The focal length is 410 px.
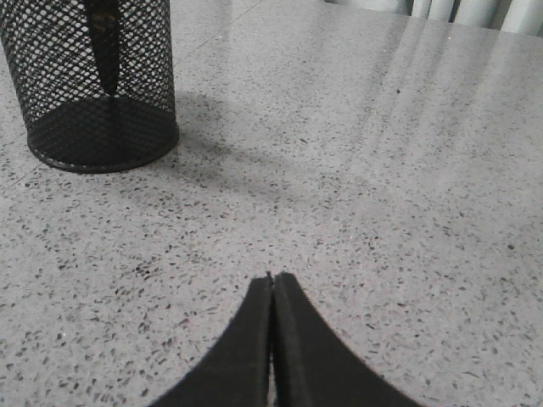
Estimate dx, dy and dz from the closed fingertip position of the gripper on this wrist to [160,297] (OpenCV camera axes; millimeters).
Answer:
(-45, 8, 46)

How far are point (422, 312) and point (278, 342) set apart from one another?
0.100 meters

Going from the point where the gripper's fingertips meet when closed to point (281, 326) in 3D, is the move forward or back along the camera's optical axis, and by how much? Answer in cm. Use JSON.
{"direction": "back", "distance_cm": 2.9}

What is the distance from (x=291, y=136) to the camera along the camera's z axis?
27.4cm

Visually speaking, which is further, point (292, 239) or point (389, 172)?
point (389, 172)

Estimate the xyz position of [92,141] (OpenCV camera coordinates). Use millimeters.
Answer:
(-96, -28, 221)

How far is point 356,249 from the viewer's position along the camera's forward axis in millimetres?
195

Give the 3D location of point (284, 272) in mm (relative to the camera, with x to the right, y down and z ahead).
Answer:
(4, 34, 180)

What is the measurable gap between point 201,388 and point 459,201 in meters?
0.205

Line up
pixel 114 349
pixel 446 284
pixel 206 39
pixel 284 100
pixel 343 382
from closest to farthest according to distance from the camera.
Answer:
pixel 343 382 < pixel 114 349 < pixel 446 284 < pixel 284 100 < pixel 206 39

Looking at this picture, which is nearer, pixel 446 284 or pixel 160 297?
pixel 160 297

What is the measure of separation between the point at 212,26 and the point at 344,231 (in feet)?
1.051

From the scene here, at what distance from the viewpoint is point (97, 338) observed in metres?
0.147

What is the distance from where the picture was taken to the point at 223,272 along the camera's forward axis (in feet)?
0.578

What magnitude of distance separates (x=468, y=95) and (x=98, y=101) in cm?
29.6

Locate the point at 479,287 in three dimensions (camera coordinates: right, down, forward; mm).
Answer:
(90, 41, 184)

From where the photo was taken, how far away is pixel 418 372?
149 millimetres

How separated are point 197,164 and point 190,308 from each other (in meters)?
0.099

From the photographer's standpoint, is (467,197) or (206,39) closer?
(467,197)

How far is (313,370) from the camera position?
7.0 cm

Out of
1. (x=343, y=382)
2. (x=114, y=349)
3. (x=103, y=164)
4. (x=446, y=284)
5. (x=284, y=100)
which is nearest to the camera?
(x=343, y=382)

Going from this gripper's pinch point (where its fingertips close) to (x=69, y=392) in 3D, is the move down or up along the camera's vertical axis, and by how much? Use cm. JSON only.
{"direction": "down", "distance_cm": 3.0}

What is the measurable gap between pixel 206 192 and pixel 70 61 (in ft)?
0.300

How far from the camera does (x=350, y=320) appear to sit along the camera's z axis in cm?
16.3

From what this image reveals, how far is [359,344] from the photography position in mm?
156

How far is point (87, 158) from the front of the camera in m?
0.222

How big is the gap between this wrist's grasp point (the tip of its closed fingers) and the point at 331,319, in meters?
0.053
